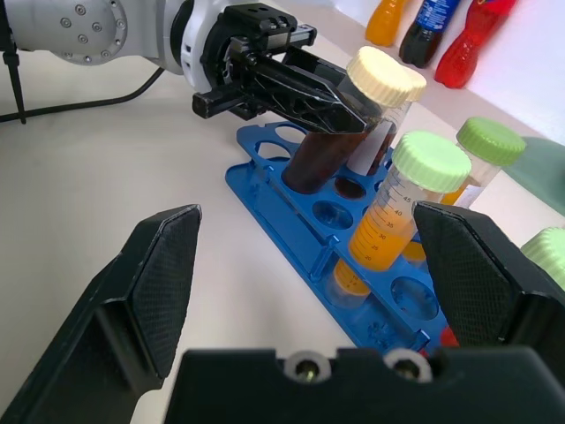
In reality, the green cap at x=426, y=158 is 3cm wide.
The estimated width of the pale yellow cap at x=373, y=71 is 4cm.
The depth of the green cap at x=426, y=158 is 14cm.
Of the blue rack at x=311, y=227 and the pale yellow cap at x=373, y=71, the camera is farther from the blue rack.
